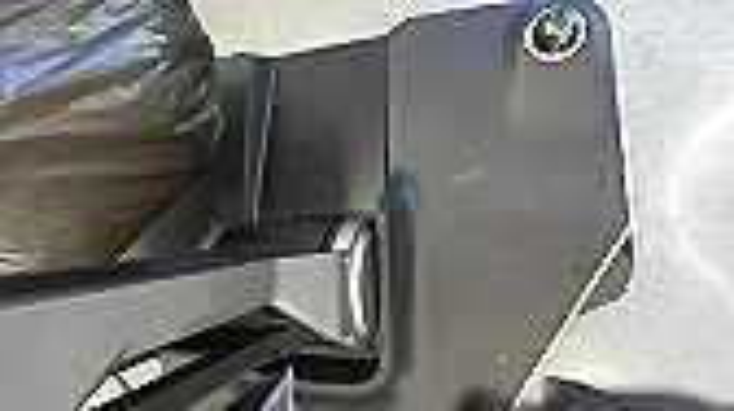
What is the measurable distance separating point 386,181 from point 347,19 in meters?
0.463

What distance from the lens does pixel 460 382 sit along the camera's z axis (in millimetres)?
358

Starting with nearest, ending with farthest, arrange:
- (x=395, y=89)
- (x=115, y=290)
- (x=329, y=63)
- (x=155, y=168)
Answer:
(x=115, y=290) < (x=155, y=168) < (x=395, y=89) < (x=329, y=63)

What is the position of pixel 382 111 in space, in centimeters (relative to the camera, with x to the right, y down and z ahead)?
(1.9, -10.9, 46.0)

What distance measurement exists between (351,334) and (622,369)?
46.9cm

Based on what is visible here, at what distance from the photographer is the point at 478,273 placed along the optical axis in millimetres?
373

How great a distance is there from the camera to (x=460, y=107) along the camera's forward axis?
407mm

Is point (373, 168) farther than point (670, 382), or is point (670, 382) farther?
point (670, 382)

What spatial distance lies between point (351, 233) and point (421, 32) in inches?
9.64

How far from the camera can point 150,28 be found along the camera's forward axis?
30.0 centimetres

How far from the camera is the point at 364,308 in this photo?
0.347 metres

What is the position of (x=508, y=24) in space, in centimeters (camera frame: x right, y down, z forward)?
(14.7, -18.6, 40.5)

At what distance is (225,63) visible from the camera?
532mm

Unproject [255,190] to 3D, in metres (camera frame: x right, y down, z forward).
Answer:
(-0.136, -0.019, 0.486)

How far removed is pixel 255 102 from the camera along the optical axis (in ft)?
1.676

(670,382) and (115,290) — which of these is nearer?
(115,290)

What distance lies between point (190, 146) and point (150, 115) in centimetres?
4.3

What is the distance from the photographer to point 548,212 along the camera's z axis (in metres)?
0.366

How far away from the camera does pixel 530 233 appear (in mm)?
367

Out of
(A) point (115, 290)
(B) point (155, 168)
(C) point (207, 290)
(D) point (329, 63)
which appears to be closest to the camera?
(A) point (115, 290)

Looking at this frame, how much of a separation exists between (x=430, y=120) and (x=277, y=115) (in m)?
0.215

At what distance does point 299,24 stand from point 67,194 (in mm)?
610

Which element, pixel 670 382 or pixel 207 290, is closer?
pixel 207 290
